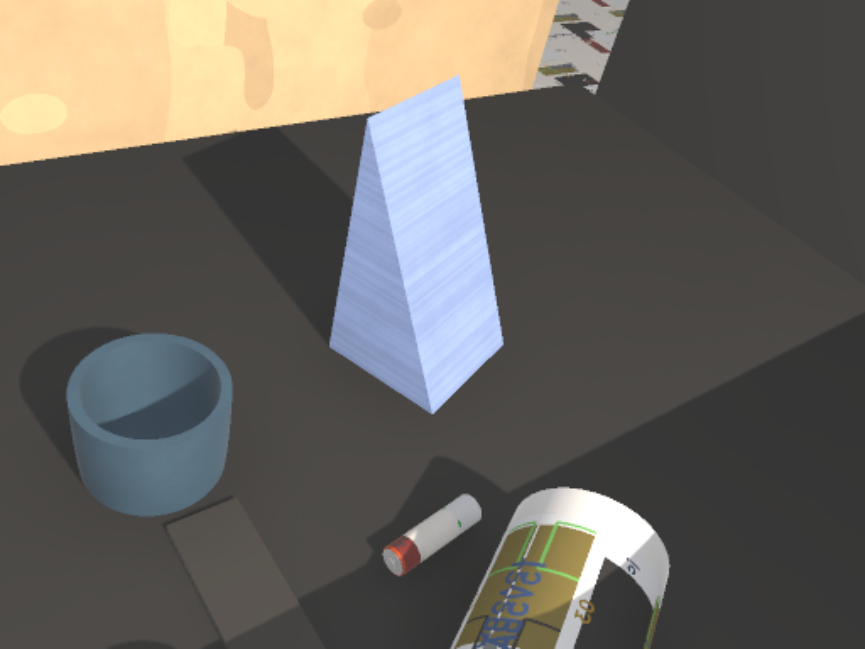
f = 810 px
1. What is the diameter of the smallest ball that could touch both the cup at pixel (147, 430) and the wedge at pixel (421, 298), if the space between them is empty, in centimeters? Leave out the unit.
8.3
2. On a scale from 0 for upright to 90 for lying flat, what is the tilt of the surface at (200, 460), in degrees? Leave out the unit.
1
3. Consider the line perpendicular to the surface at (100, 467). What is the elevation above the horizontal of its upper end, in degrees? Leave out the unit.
1
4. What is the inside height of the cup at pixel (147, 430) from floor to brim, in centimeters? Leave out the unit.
4.5
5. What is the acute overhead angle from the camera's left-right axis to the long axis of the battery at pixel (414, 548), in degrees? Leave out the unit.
43
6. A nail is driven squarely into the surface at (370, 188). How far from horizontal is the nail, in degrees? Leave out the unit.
0
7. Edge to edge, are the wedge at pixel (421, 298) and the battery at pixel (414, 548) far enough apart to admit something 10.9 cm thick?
No.
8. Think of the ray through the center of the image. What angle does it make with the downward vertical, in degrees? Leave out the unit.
49
